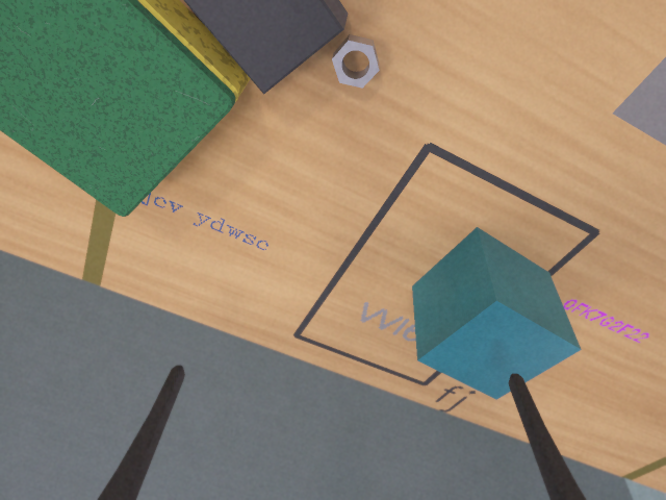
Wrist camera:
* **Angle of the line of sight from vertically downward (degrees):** 40°
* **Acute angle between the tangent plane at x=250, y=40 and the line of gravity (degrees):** 90°
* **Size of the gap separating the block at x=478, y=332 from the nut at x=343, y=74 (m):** 0.073 metres
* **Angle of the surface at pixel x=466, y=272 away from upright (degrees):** 0°
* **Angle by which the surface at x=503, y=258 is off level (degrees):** 90°
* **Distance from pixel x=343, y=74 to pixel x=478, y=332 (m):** 0.098 metres
